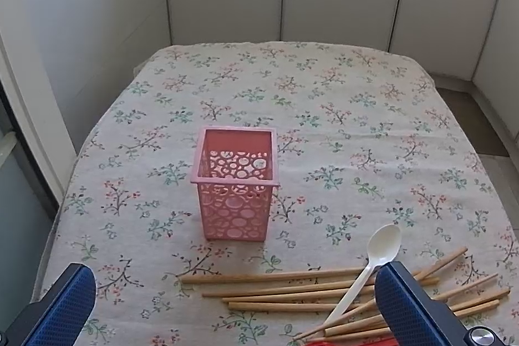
To grasp the pink perforated utensil holder, what opening width is needed? No need to be exact. 8 cm.
Quick check: how far is the pink perforated utensil holder at <235, 162> from the white spoon at <383, 244>? No need to be exact. 19 cm.
The pink perforated utensil holder, length end to end? No need to be exact. 12 cm.
